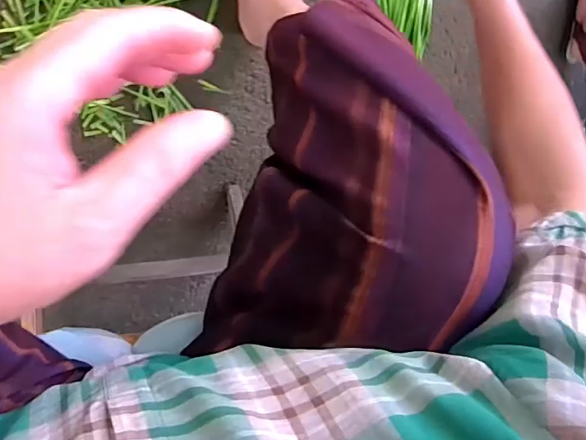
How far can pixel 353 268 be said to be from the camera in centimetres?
28.0

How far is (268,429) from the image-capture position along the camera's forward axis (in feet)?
0.76

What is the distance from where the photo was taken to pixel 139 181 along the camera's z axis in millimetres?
161

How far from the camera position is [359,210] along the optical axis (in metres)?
0.28

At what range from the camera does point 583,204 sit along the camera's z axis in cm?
31.3

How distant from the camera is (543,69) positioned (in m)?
0.36

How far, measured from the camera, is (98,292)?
2.677 ft

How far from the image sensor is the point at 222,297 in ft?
1.34
